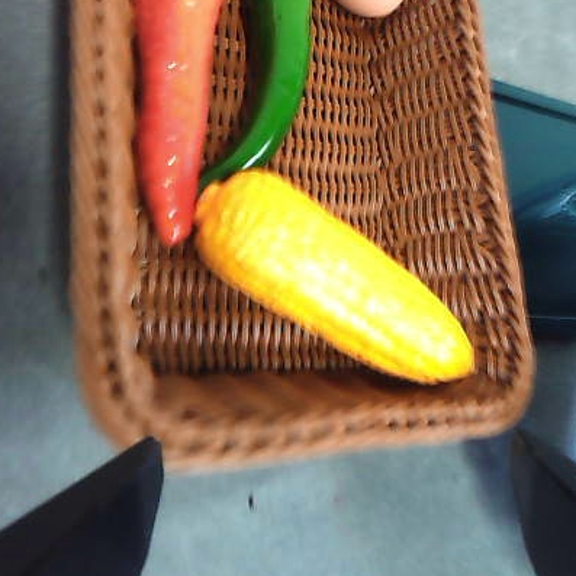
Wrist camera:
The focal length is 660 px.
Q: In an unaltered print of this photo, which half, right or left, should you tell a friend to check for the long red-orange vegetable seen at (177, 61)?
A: left
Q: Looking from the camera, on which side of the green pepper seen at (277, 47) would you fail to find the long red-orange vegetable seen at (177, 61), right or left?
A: right
